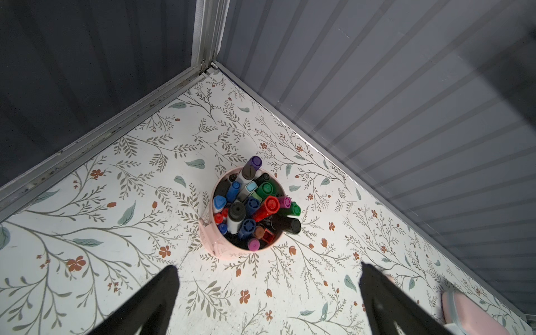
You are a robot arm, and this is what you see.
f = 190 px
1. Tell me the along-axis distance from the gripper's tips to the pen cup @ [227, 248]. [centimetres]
Around 7.9 centimetres to go.
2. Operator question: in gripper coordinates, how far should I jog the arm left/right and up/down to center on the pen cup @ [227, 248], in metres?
You'd move 0.042 metres to the left and 0.074 metres down.
